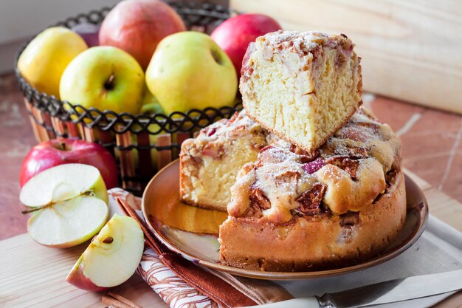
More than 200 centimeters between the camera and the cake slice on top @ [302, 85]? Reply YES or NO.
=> NO
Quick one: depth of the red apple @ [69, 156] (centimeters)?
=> About 78.1 centimeters.
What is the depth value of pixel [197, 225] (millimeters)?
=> Its depth is about 715 millimeters.
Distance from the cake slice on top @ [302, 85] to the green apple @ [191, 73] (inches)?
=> It comes to 6.5 inches.
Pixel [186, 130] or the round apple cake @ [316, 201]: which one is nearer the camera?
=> The round apple cake @ [316, 201], by the look of it.
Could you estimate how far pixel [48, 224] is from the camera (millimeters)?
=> Maybe 707 millimeters.
